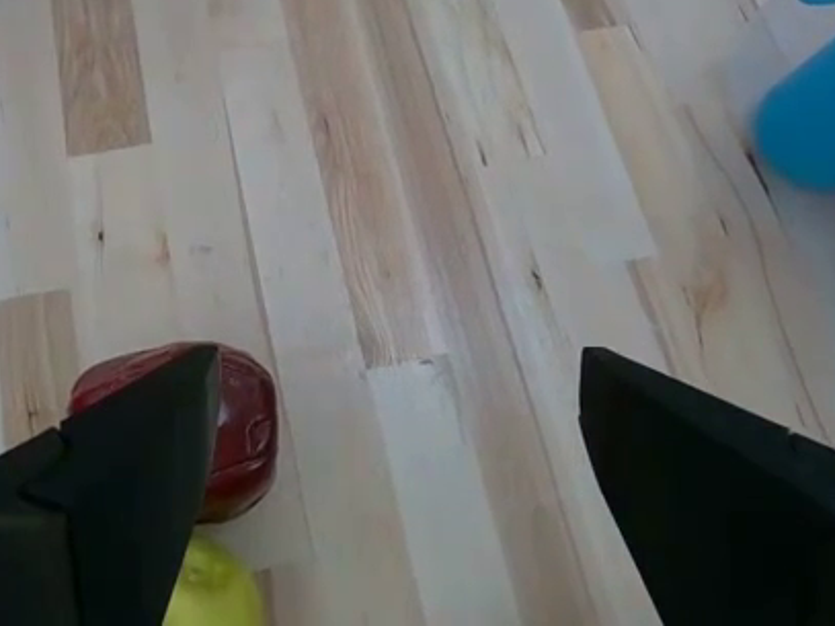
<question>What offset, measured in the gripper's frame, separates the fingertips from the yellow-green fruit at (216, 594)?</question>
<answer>5.7 cm to the left, then 15.2 cm down, then 9.6 cm forward.</answer>
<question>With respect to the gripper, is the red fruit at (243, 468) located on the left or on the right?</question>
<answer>Left.</answer>
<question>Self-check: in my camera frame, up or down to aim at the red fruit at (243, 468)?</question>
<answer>Down.</answer>
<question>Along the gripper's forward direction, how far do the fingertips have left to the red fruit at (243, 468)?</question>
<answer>About 11.9 cm.</answer>
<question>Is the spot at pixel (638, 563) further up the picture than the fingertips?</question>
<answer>No.</answer>
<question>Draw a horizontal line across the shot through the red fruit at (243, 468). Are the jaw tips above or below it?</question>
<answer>Above.</answer>
